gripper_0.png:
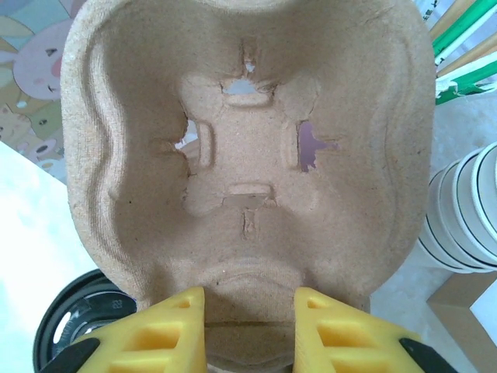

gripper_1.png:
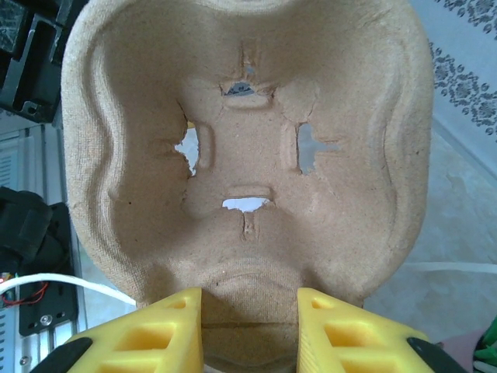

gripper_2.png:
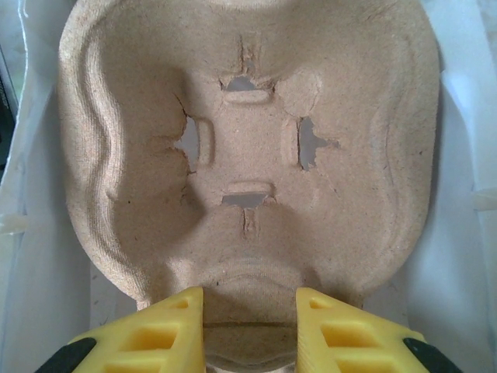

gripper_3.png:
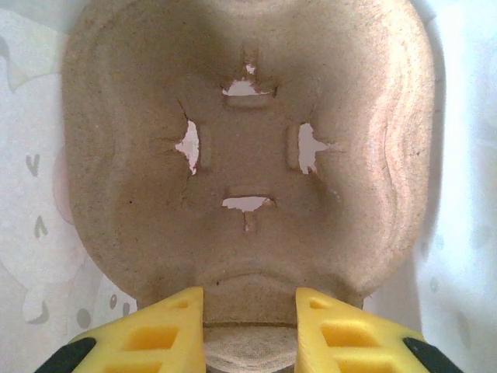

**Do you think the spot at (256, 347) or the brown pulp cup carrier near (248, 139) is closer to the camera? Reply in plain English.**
Of the brown pulp cup carrier near (248, 139) and the spot at (256, 347), the one nearer the lens is the spot at (256, 347).

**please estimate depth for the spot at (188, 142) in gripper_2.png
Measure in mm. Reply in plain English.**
Along the camera's viewing axis, the spot at (188, 142) in gripper_2.png is 113 millimetres out.

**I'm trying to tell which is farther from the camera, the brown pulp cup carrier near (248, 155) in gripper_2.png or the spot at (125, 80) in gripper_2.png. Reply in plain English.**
Of the brown pulp cup carrier near (248, 155) in gripper_2.png and the spot at (125, 80) in gripper_2.png, the camera is farther from the brown pulp cup carrier near (248, 155) in gripper_2.png.

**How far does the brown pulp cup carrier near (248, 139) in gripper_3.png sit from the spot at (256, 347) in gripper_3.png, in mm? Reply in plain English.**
The vector from the spot at (256, 347) in gripper_3.png to the brown pulp cup carrier near (248, 139) in gripper_3.png has a length of 69 millimetres.

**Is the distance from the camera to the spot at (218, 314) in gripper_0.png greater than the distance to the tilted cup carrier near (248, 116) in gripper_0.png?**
no

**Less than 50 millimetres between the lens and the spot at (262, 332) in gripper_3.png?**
no

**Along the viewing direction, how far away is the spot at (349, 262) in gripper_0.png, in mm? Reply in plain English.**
Relative to the camera, the spot at (349, 262) in gripper_0.png sits at a depth of 92 millimetres.

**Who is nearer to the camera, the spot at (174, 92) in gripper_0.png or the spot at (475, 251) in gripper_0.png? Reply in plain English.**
Of the spot at (174, 92) in gripper_0.png and the spot at (475, 251) in gripper_0.png, nearest the camera position is the spot at (174, 92) in gripper_0.png.

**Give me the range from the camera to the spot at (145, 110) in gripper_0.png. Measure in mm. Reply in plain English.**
The camera sees the spot at (145, 110) in gripper_0.png at a depth of 94 millimetres.

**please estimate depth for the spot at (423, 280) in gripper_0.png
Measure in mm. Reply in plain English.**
Looking through the camera, the spot at (423, 280) in gripper_0.png is about 354 millimetres away.

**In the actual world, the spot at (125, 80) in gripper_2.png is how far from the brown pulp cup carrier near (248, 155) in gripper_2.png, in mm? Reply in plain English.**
The segment joining the spot at (125, 80) in gripper_2.png and the brown pulp cup carrier near (248, 155) in gripper_2.png has a length of 48 millimetres.

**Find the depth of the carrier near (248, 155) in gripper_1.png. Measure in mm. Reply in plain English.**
By my estimate, the carrier near (248, 155) in gripper_1.png is 115 millimetres from the camera.

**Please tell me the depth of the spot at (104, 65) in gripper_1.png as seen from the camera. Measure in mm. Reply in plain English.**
The spot at (104, 65) in gripper_1.png sits 83 millimetres from the camera.

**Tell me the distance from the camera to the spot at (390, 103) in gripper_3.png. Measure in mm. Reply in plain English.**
By my estimate, the spot at (390, 103) in gripper_3.png is 87 millimetres from the camera.

